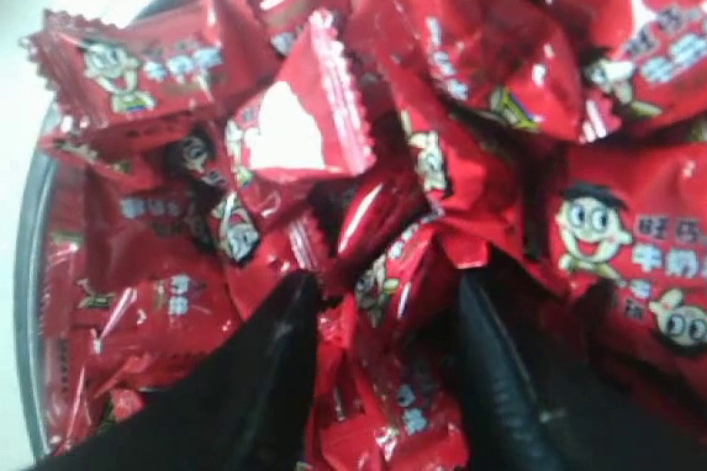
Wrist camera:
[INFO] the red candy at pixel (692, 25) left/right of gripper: Right
